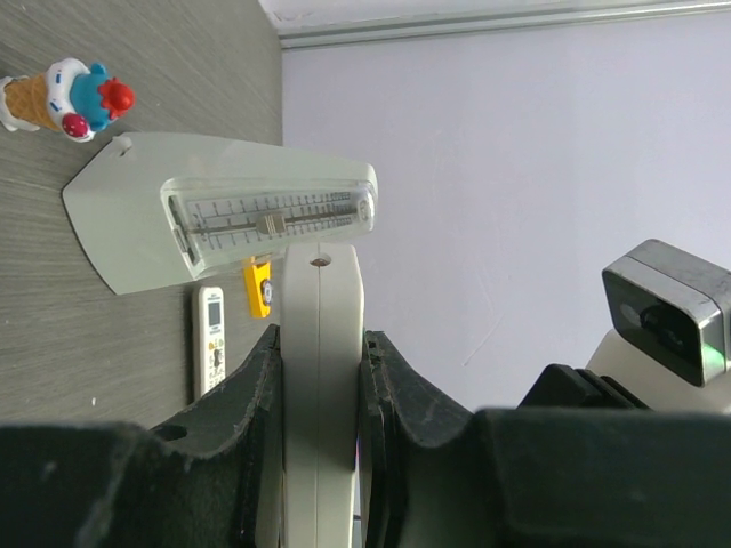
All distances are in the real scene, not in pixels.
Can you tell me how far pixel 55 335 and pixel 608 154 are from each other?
0.835 meters

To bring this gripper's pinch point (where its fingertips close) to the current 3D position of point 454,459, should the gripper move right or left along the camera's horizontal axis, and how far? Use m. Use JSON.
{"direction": "right", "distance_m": 0.020}

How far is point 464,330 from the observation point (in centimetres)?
85.6

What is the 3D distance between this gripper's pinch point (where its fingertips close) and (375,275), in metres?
0.723

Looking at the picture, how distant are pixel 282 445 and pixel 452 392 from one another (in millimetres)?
773

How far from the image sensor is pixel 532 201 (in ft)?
2.778

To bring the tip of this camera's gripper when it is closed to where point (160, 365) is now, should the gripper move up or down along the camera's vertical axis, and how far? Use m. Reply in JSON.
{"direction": "down", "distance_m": 0.063}

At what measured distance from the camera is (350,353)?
11.6cm

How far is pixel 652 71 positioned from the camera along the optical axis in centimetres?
82.8

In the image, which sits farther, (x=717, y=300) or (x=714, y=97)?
(x=714, y=97)

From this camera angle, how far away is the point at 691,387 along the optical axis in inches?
7.29

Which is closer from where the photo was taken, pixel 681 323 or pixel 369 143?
pixel 681 323

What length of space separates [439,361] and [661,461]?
33.19 inches

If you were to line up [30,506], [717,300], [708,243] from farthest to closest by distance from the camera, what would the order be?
[708,243], [717,300], [30,506]

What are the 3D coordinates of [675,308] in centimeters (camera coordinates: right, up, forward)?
(10.2, -1.2, 16.8)

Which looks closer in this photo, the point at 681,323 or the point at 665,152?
the point at 681,323

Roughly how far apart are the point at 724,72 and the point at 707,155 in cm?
13.5

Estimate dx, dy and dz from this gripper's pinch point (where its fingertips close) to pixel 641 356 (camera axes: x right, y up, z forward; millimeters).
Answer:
(122, -14, 53)

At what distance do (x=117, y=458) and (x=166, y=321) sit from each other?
17.34 inches

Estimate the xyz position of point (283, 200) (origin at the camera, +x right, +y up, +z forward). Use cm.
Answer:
(-5.6, 5.0, 33.2)

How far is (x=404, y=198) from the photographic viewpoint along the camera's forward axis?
0.870 m

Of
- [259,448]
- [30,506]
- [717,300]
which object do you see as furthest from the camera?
[717,300]

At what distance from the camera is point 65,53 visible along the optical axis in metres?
0.314

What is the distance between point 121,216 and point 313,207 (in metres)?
0.126

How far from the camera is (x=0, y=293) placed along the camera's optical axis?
0.258 m

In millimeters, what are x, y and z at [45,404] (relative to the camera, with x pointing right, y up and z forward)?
(-196, -80, 288)

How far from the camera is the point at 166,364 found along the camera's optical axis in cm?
43.7
